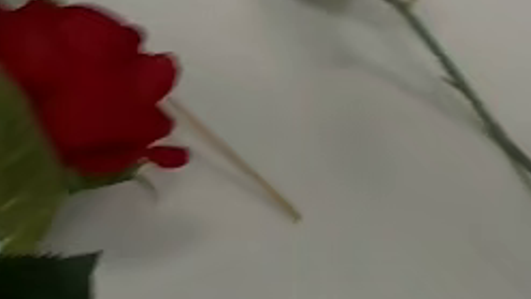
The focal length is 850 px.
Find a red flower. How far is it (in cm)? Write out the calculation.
Pixel: (93, 87)
Edges: (70, 6), (95, 177)
Size in pixels = √((95 - 70)² + (177 - 6)²) = 173 px
Real size ≈ 6.0 cm
Distance from the camera = focal length · real size / size in pixels = 850 · 6.0 / 173 = 29.5 cm
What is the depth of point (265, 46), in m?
0.417
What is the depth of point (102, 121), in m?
0.286
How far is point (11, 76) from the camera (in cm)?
28.6
